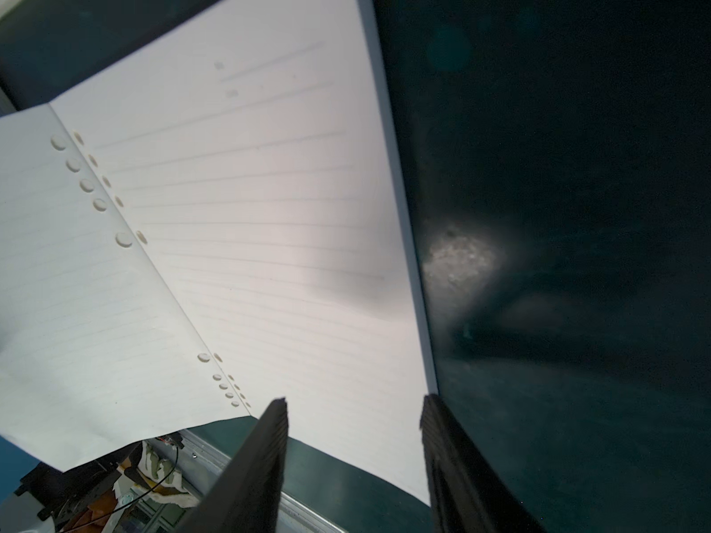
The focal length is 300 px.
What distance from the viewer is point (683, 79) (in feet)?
0.152

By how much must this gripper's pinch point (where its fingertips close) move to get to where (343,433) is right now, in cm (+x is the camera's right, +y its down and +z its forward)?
(-0.5, 3.8, 7.2)

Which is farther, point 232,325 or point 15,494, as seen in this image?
point 15,494

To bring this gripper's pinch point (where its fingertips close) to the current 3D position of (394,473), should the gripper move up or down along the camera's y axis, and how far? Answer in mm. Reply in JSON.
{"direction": "down", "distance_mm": 58}

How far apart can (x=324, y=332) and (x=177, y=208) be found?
7.7 centimetres

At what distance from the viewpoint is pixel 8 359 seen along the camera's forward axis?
183 millimetres

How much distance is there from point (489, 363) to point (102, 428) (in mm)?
291

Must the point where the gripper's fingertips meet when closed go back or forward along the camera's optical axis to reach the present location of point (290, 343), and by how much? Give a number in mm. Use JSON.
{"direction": "forward", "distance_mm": 43}

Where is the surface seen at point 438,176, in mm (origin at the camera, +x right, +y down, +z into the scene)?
(19, -20, 70)

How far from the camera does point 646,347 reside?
0.072 m

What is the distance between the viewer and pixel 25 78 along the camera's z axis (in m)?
0.124

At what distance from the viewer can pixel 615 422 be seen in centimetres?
8.7

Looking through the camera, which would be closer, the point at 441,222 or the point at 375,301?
the point at 441,222

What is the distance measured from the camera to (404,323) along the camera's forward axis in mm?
99

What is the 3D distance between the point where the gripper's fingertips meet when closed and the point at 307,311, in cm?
4.2

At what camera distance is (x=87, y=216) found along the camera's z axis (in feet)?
0.479

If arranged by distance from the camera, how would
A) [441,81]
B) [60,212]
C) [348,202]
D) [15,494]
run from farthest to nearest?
[15,494], [60,212], [348,202], [441,81]

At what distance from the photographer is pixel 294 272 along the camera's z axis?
0.110 m

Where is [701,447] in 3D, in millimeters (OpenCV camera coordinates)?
(88, 43, 80)

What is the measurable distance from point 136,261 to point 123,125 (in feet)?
0.248

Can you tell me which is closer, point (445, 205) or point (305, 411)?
point (445, 205)

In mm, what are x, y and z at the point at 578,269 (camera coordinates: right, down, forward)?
(50, 0, 68)

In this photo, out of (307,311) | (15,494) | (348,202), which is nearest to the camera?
(348,202)

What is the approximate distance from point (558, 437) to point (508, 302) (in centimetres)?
5.3

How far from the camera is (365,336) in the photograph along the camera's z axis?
0.369 feet

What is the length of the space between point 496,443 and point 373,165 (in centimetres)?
10.7
